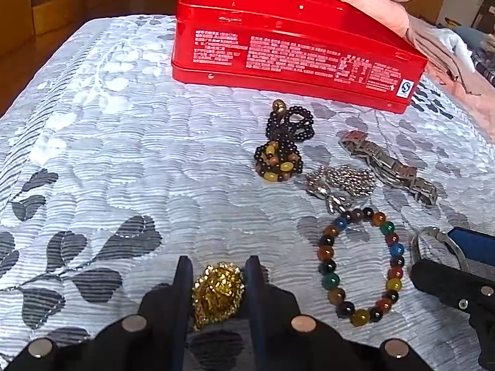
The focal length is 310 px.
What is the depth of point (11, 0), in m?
1.111
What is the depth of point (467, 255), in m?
0.150
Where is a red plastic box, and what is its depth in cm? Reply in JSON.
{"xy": [248, 35], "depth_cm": 22.2}
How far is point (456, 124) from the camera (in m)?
0.300
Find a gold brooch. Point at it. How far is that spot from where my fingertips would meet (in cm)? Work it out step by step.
Where the fingertips would meet: at (218, 273), depth ≈ 13.1 cm
Gold brooch: at (218, 291), depth ≈ 11.5 cm
Ahead = object depth - fingertip depth = 11.5 - 13.1 = -1.6 cm
Right of the fingertips ≈ 0.0 cm
Down from the fingertips ≈ 0.3 cm
Distance = √(ahead² + right² + down²) = √((-1.6)² + 0.0² + 0.3²) = 1.6 cm
